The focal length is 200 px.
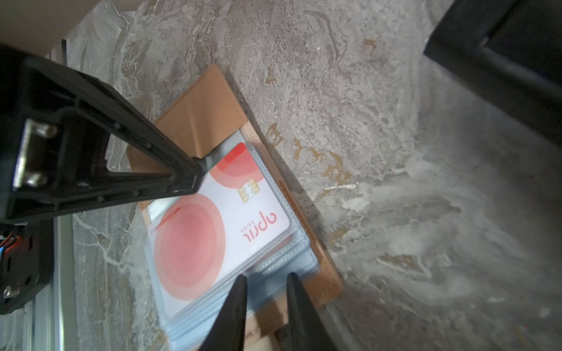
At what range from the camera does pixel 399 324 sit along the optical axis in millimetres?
80

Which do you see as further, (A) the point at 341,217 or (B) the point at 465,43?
(A) the point at 341,217

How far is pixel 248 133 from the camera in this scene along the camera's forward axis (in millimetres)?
126

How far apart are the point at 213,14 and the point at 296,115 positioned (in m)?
0.136

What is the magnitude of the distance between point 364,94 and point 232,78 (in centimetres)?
9.5

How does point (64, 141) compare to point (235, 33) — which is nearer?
point (64, 141)

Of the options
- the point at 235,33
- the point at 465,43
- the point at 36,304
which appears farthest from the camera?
the point at 36,304

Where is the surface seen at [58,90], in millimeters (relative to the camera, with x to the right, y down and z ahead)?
(-88, -33, 82)

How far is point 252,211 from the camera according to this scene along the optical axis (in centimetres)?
10.1

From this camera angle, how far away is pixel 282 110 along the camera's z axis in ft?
0.412

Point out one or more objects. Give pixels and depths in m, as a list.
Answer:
- white credit card [213, 218]: 0.109 m

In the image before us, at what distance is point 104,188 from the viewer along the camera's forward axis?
10.0 cm

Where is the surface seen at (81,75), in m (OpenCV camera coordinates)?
(-0.095, -0.047, 0.100)

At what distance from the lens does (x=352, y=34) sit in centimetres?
11.9

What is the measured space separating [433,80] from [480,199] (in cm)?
5.5

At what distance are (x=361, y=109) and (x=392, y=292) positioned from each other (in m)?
0.083

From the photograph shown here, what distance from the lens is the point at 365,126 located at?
103 mm

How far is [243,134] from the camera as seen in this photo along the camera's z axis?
127 mm
